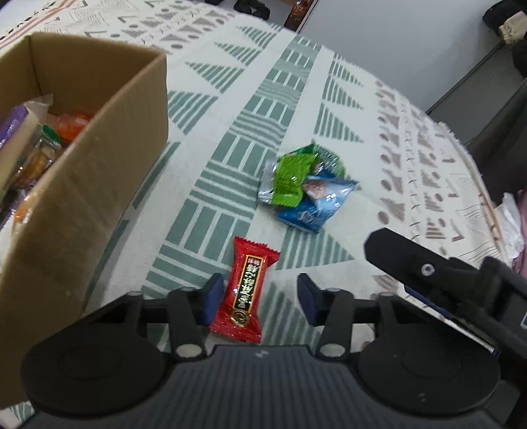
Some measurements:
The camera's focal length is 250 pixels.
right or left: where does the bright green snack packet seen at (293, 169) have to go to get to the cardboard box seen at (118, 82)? left
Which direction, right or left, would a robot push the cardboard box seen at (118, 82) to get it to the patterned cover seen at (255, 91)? right
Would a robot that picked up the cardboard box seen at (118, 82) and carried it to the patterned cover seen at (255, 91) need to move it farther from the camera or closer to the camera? farther
